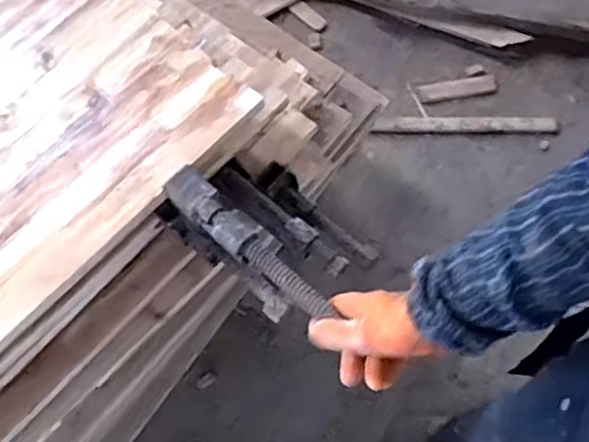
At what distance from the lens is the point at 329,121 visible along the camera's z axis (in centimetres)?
113.1

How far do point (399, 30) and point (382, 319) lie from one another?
1.310 meters

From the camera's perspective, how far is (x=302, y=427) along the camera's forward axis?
1349 millimetres

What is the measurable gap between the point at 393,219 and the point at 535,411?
835 millimetres

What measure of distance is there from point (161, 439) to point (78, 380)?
1.714 ft

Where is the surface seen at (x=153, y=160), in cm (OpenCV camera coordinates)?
(-16.0, -6.8, 71.2)

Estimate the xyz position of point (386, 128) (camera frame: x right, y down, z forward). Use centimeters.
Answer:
(23.4, -23.5, 158.0)

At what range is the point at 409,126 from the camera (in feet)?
5.205

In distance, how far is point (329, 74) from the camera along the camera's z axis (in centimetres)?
121.5

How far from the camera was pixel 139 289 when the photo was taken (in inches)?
33.36

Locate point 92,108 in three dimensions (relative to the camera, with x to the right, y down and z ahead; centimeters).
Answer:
(-24.1, -13.5, 75.1)

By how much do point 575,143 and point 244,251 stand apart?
45.35 inches

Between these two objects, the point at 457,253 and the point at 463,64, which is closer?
the point at 457,253

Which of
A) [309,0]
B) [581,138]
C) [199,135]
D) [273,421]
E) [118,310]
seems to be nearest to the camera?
[199,135]

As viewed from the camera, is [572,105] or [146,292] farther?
[572,105]

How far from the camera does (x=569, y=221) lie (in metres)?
0.420

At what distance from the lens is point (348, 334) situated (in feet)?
1.866

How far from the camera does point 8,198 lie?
71.5 centimetres

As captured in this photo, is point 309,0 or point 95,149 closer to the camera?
point 95,149

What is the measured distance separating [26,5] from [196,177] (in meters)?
0.383

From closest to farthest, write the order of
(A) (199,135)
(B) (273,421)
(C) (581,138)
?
(A) (199,135) → (B) (273,421) → (C) (581,138)

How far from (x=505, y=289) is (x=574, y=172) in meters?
0.104

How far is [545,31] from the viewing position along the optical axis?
63.35 inches
